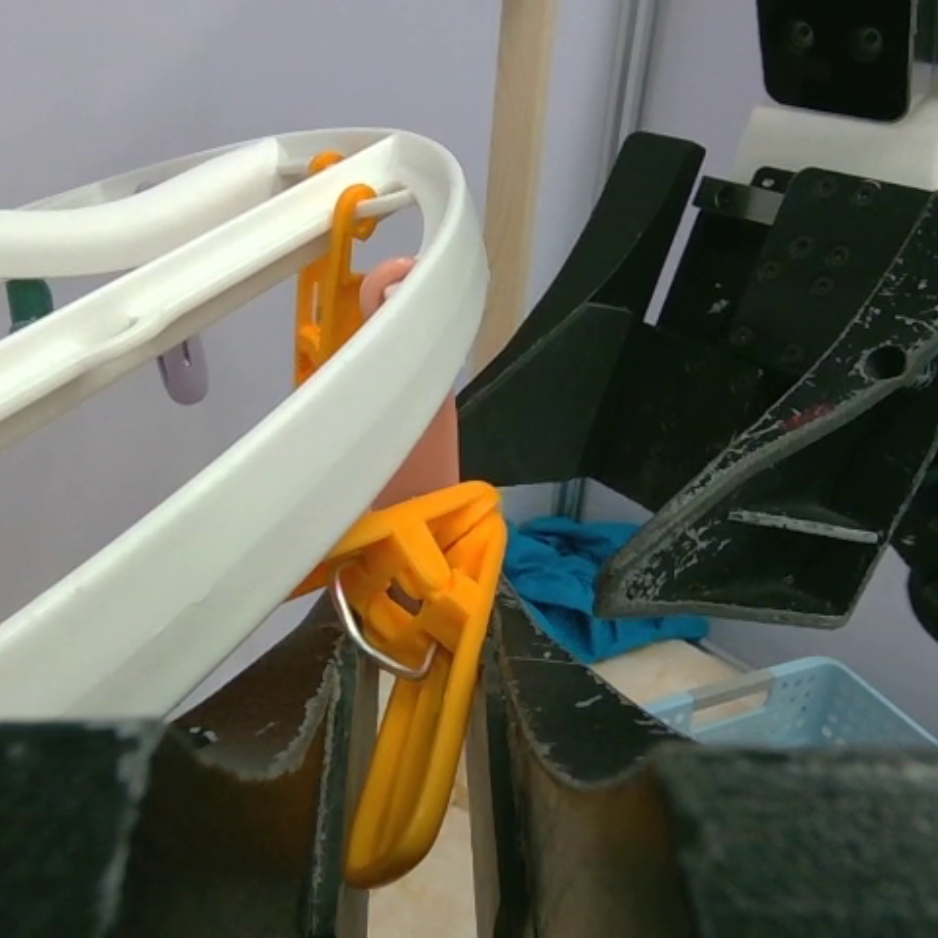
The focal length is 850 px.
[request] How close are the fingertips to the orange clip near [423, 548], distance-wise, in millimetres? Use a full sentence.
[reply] The Euclidean distance from the gripper fingertips to the orange clip near [423, 548] is 37 mm.
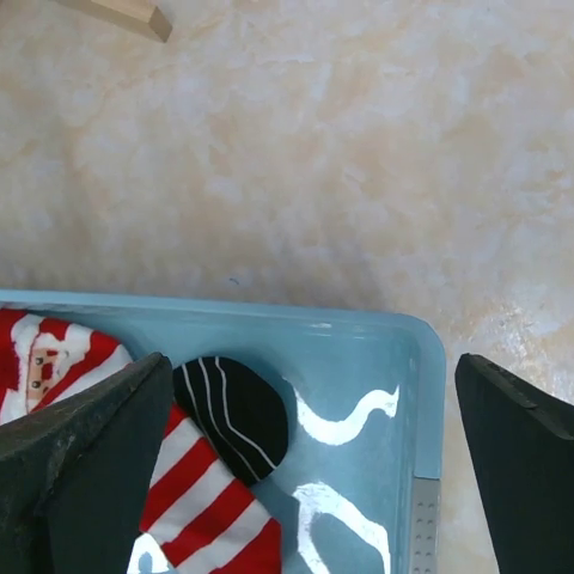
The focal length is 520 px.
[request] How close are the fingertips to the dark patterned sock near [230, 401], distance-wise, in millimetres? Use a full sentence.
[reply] The Euclidean distance from the gripper fingertips to the dark patterned sock near [230, 401] is 160 mm.
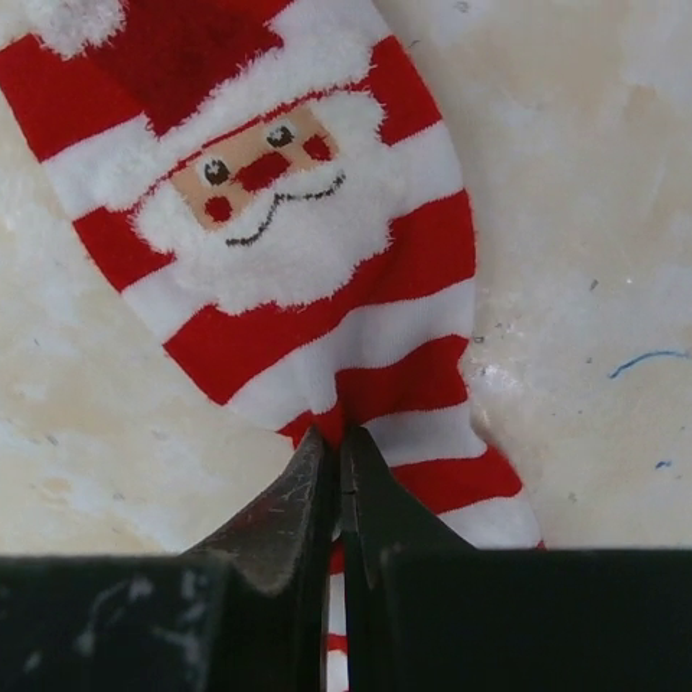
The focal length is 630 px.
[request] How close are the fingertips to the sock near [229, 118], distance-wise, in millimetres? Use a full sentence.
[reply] The Euclidean distance from the gripper fingertips to the sock near [229, 118] is 75 mm.
